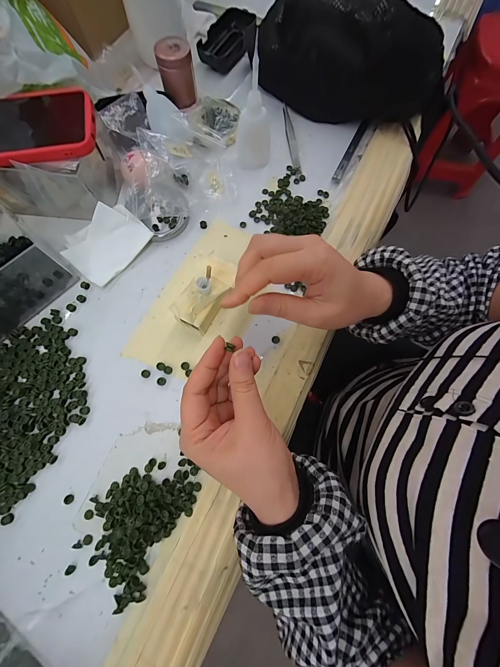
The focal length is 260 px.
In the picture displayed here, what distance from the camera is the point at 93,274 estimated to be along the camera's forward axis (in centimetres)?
30.3

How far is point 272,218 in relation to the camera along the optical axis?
33.2 centimetres

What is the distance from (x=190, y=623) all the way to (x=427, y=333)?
1.203 feet

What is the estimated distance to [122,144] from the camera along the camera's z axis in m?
0.341

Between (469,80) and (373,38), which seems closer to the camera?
(373,38)

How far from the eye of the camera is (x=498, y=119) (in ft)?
4.033

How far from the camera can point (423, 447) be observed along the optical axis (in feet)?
0.609

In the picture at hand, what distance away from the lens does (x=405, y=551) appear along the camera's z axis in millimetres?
168

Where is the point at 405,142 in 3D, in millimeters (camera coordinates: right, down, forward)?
(219, -269, 365)

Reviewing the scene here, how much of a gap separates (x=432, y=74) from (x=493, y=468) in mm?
453

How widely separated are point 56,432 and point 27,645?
16.9cm

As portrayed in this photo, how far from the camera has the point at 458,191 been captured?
1.269 m

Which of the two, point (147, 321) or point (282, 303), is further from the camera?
point (147, 321)

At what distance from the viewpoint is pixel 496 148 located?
1065 mm

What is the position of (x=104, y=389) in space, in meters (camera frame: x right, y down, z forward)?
(-0.154, 0.059, 0.275)

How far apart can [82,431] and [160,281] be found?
179 mm

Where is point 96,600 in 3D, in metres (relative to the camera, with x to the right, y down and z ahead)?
(-0.135, 0.235, 0.228)

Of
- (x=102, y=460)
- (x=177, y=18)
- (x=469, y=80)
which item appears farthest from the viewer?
(x=469, y=80)

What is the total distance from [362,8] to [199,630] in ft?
2.129

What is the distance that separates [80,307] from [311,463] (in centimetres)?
29.5

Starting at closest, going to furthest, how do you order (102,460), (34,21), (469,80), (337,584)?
(337,584) < (102,460) < (34,21) < (469,80)

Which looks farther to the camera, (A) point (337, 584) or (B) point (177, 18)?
(B) point (177, 18)

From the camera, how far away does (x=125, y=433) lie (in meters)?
0.265
